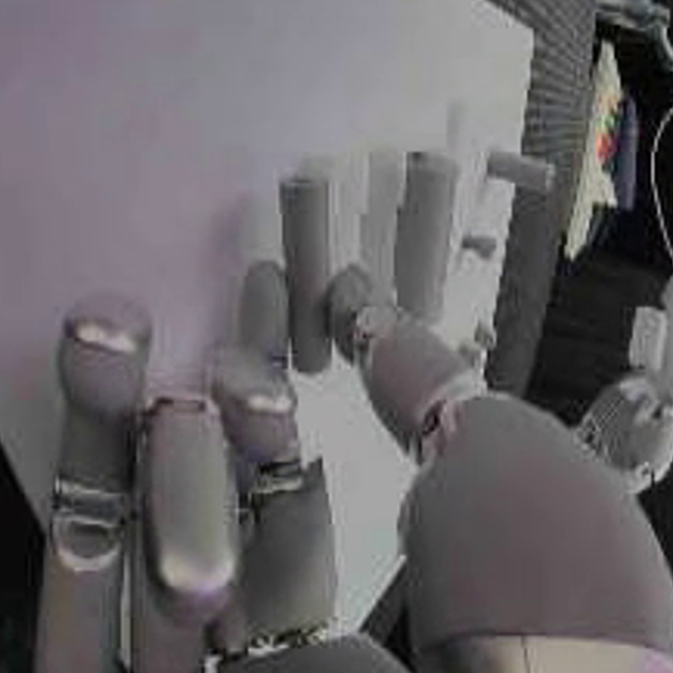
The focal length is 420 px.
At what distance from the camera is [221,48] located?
10.2cm

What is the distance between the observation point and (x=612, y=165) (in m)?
1.410

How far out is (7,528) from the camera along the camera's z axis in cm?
8.6

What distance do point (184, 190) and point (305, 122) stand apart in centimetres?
4.9

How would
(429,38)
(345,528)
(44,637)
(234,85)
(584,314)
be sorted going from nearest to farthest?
(44,637) < (234,85) < (429,38) < (345,528) < (584,314)

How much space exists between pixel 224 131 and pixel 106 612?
10.2cm

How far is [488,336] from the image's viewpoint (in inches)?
12.72

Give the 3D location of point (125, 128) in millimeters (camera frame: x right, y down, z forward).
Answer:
(-50, -41, 88)

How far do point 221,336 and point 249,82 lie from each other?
63mm

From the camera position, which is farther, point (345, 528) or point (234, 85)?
point (345, 528)

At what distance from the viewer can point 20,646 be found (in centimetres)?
9.2

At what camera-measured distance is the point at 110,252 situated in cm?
9.4

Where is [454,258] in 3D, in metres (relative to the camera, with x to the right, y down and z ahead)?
(0.074, -0.040, 0.256)

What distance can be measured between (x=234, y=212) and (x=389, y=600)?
1.232 ft

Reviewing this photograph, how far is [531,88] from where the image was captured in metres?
0.323

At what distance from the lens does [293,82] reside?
0.125 metres

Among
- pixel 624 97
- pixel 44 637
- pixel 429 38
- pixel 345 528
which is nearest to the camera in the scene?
pixel 44 637

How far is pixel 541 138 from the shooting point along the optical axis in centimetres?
38.3

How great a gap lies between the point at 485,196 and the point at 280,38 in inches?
7.98

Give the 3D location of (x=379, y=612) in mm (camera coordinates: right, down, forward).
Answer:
(45, 222, 379)

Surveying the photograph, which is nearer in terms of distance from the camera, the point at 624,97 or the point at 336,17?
the point at 336,17

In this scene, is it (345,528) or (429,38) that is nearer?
(429,38)

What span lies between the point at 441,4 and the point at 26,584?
0.250 meters
